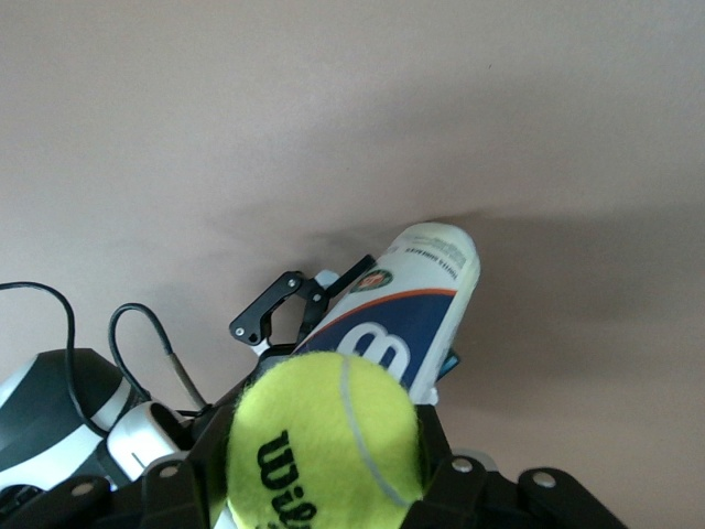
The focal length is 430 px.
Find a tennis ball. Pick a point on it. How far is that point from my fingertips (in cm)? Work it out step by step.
Where the fingertips would meet: pixel (326, 421), depth ≈ 16.4 cm
Tennis ball: pixel (324, 440), depth ≈ 11.6 cm
Ahead = object depth − fingertip depth = 11.6 − 16.4 = -4.8 cm
Right of the fingertips ≈ 0.2 cm
Down from the fingertips ≈ -1.2 cm
Straight-line distance = √(ahead² + right² + down²) = √((-4.8)² + 0.2² + (-1.2)²) = 5.0 cm
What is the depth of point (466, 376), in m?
0.399
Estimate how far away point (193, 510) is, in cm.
8.9
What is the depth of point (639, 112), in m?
0.258
